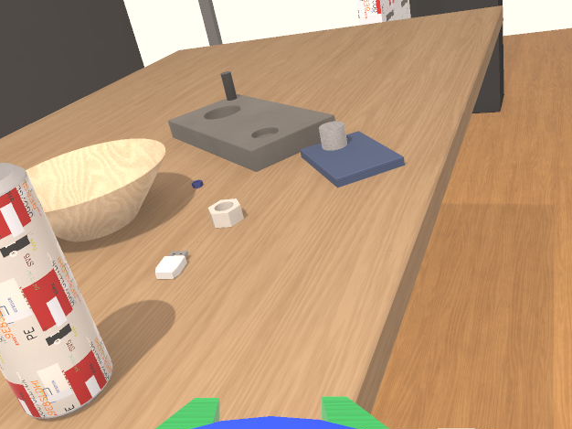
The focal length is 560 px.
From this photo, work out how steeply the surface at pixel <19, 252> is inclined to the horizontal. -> 90°
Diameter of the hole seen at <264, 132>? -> 3.0 centimetres
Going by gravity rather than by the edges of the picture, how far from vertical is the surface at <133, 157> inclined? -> 39°
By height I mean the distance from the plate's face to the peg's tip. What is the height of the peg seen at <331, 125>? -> 2.1 centimetres
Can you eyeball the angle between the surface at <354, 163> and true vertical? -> 90°
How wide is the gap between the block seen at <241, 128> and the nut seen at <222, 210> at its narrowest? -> 8.5 centimetres
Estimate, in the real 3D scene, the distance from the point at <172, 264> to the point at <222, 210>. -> 8.5 centimetres
